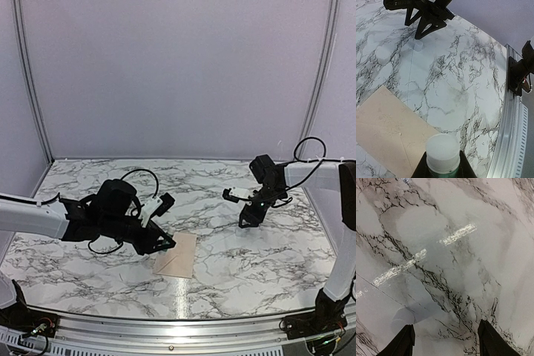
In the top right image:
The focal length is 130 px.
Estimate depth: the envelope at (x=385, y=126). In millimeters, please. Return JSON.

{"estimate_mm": 193}

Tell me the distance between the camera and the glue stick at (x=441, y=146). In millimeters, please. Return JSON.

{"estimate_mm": 58}

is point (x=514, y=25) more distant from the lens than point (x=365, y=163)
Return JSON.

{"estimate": true}

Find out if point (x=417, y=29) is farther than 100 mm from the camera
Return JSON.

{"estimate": true}

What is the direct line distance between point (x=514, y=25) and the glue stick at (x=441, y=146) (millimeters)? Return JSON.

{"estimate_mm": 636}

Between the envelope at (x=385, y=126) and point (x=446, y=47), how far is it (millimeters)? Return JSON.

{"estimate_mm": 263}

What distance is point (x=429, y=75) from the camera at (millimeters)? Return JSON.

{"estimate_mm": 280}

